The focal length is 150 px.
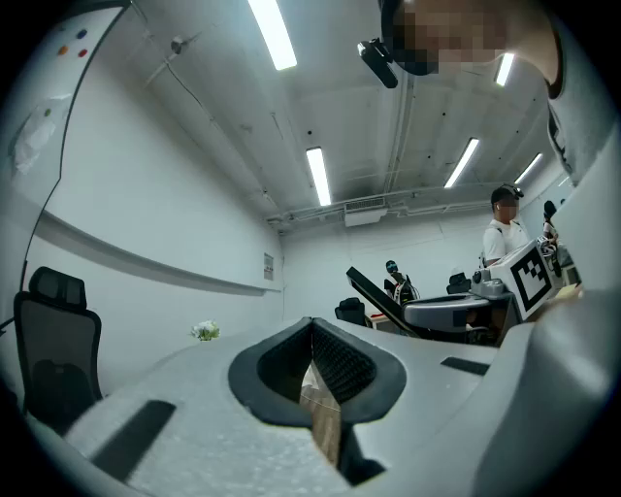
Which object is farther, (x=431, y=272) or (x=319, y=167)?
(x=431, y=272)

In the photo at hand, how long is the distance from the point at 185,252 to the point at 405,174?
389.3 centimetres

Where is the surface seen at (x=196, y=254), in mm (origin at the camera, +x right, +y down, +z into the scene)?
(-1267, 85, 1365)

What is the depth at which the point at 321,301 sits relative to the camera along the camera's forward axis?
10.249 ft

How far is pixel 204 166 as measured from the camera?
4.895ft

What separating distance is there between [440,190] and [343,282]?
11.111 feet

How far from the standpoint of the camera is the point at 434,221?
3.170 meters

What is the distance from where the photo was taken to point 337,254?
3.360 meters

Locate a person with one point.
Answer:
(506, 234)

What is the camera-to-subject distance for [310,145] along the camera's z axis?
1.877 m

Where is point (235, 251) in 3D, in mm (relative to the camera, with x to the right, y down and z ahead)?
(-1127, 71, 2011)

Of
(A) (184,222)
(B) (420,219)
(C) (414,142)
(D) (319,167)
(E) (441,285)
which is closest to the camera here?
(A) (184,222)

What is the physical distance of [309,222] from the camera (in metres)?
3.587

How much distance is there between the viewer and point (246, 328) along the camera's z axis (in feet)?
6.851

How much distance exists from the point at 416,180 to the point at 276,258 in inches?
146.26

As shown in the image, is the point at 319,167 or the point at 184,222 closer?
the point at 184,222

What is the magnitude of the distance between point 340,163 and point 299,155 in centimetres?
72.6

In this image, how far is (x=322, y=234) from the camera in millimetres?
3548
